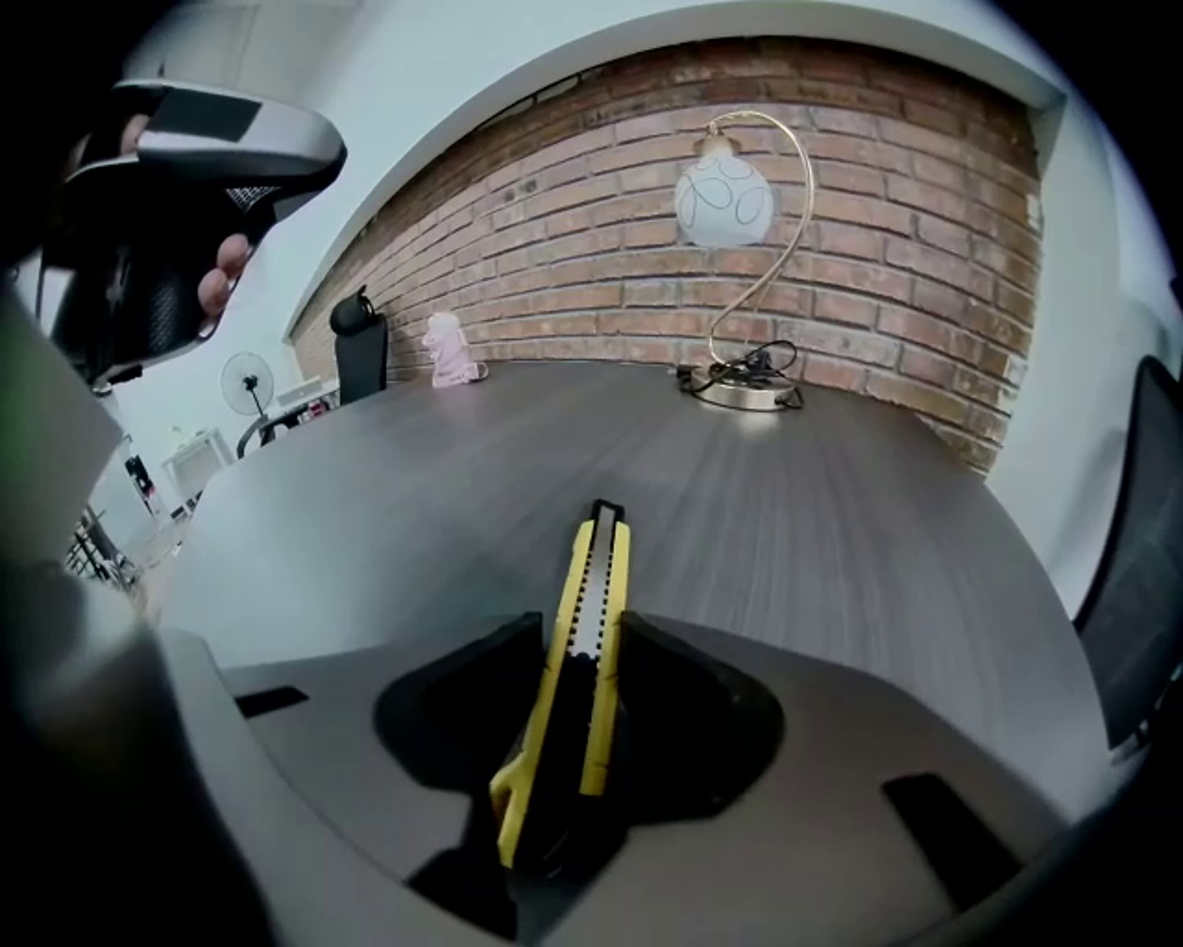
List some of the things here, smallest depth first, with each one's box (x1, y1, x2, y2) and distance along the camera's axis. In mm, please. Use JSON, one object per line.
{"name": "black cable", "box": [678, 340, 804, 409], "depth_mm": 349}
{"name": "pink figurine", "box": [423, 313, 488, 388], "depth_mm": 610}
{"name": "black office chair", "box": [329, 287, 388, 407], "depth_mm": 923}

